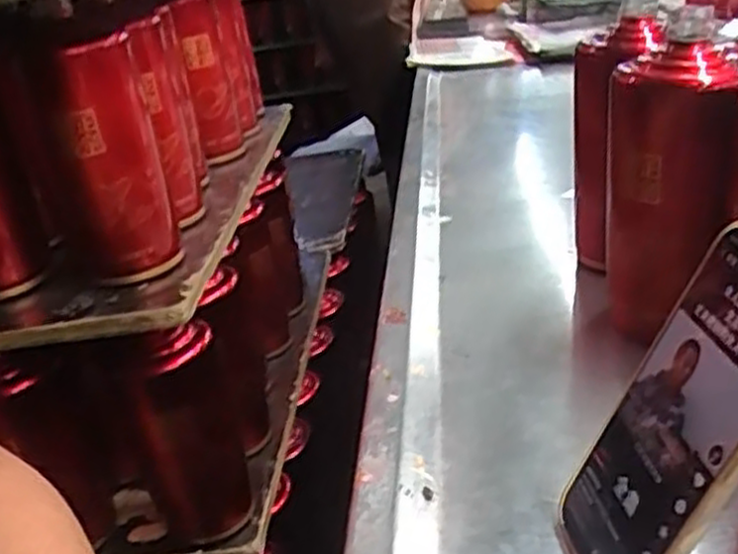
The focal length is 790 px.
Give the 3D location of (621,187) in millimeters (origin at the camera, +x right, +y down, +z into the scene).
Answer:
(155, -54, 484)

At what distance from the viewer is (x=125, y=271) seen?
0.559 m

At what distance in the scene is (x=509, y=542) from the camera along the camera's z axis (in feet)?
1.194

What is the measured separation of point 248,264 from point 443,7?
1.106 metres

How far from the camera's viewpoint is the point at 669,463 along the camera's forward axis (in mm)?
305

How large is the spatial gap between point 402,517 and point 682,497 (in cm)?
14.3

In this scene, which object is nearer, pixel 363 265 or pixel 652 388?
pixel 652 388

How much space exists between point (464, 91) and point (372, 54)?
280 millimetres

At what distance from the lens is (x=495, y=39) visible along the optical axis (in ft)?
4.614

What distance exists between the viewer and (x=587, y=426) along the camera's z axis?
436 mm

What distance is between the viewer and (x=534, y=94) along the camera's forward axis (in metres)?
1.215

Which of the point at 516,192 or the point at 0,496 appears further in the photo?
the point at 516,192

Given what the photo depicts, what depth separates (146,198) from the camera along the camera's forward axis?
54.8 cm

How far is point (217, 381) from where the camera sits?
2.034 ft

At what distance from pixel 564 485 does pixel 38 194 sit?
39.6 centimetres

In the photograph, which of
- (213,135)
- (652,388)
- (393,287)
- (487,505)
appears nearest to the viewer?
(652,388)

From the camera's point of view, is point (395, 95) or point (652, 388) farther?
point (395, 95)

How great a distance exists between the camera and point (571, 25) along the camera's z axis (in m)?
1.369

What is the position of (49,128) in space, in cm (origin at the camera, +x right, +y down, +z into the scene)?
(-20.2, -9.4, 51.3)

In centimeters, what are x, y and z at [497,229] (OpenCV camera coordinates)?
(28.4, -10.4, 174.8)

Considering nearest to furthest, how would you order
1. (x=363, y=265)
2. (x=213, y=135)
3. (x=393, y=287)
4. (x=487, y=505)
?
1. (x=487, y=505)
2. (x=393, y=287)
3. (x=213, y=135)
4. (x=363, y=265)

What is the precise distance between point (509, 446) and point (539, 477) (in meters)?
0.030

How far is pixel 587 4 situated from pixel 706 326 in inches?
44.62
